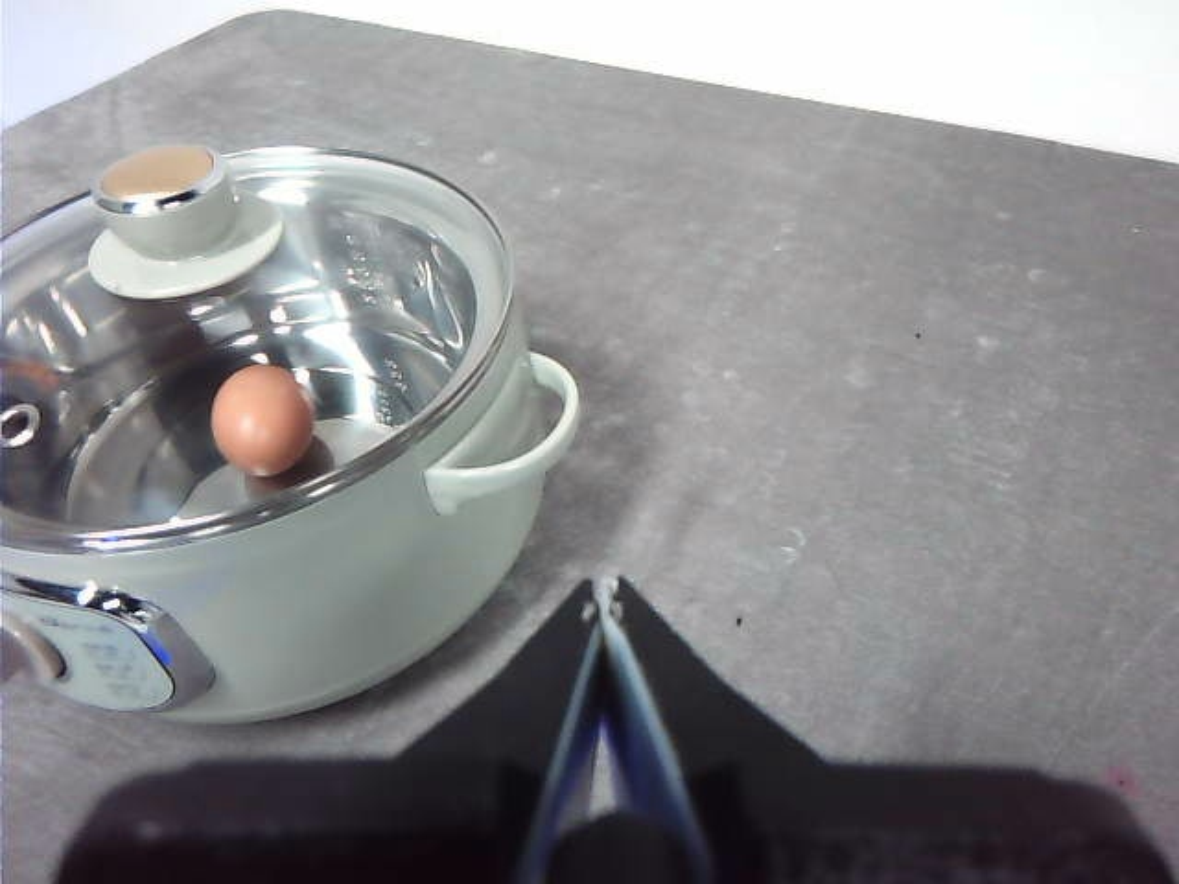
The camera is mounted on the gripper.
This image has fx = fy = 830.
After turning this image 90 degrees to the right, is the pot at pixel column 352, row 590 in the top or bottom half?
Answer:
Top.
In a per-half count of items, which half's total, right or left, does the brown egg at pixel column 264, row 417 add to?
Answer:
Left.
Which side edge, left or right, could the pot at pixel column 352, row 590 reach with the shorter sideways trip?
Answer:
Left.
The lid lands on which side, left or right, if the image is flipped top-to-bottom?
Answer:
Left.
